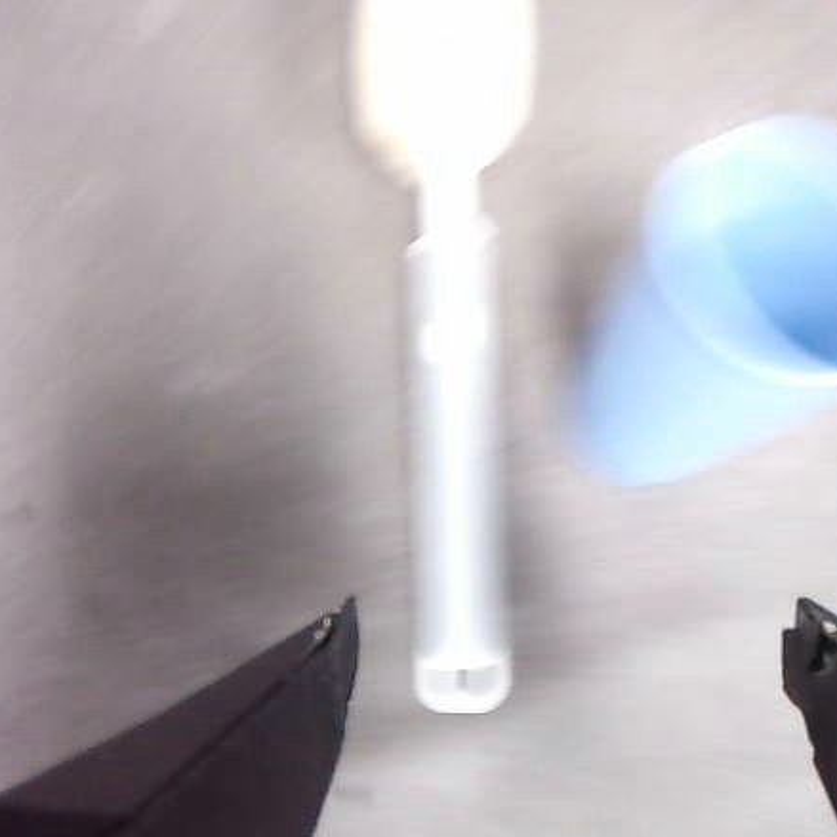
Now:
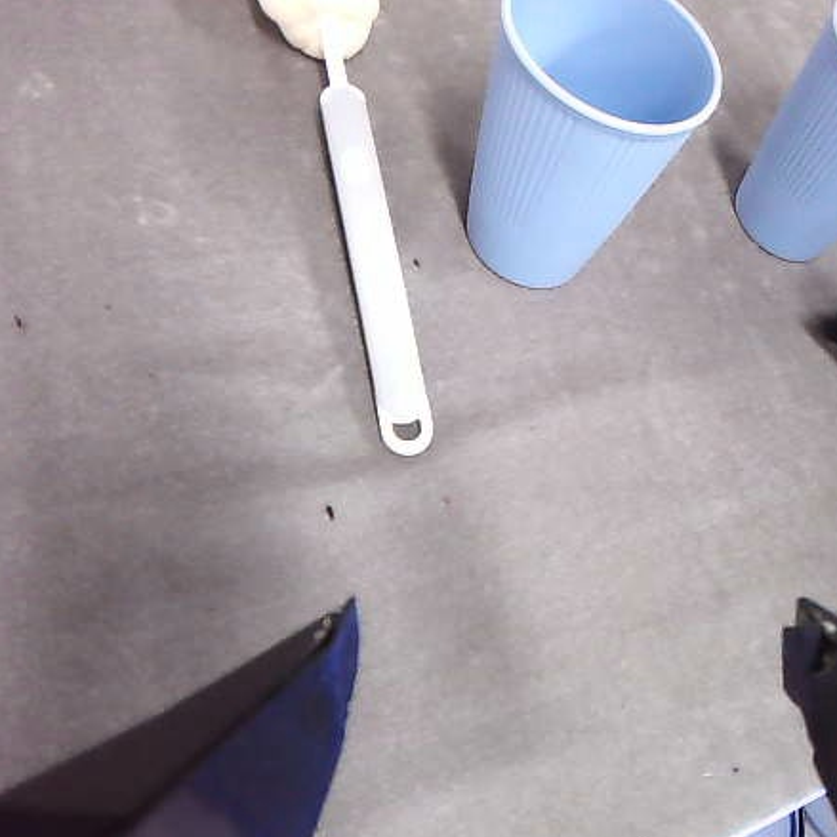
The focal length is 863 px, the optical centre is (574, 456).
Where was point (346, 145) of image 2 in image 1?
[432, 311]
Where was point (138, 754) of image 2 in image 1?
on the gripper
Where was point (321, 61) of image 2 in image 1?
[415, 198]
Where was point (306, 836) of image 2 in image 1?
on the gripper
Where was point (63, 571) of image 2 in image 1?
out of view
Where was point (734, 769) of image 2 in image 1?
out of view
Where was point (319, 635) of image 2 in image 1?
on the gripper
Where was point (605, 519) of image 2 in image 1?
[697, 806]
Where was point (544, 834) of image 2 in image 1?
out of view
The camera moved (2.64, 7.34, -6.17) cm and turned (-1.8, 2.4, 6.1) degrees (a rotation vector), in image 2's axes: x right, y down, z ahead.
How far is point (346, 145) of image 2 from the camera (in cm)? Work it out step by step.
Match in image 1: (432, 311)
Lens distortion: small
Without the rotation = (432, 311) rotated by (1.8, -2.4, -6.1) degrees = (377, 300)
Parallax in y = 300 - 145 = 155 px
Pixels from centre = 300 - 456 = -156 px
Depth = (focal length * move down - pixels from centre * move ahead) / parallax = (863 * 7.34 - (-156) * (-6.17)) / 155 = (6334.42 - 962.52) / 155 = 5371.9 / 155 = 34.7 cm
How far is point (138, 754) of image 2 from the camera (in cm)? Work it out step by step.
Match in image 1: it moves with the camera, so can't triangulate
Depth by eye: about 8.7 cm
